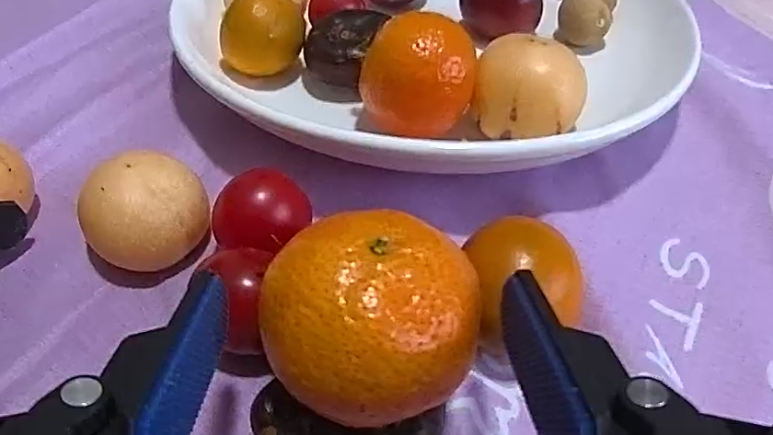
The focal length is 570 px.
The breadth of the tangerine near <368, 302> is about 4.4 centimeters.
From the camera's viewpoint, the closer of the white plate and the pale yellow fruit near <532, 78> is the pale yellow fruit.
